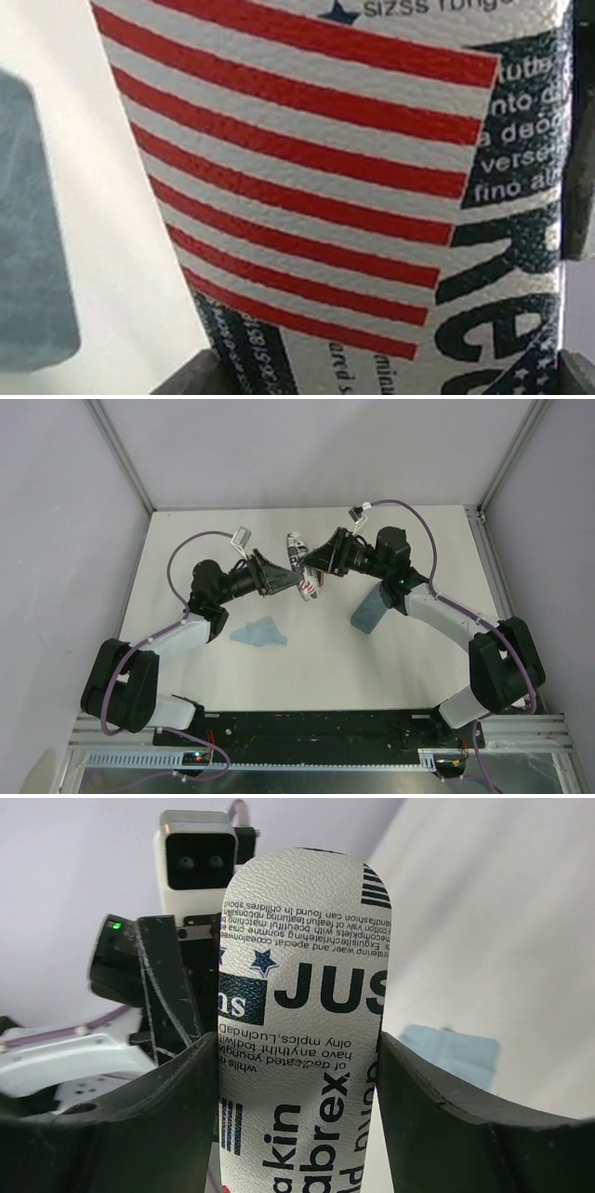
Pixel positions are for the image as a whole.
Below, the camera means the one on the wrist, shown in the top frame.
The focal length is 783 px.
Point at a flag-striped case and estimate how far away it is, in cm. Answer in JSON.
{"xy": [362, 148], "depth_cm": 10.0}
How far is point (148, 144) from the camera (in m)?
0.108
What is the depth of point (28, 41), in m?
0.491
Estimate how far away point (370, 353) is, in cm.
12.3
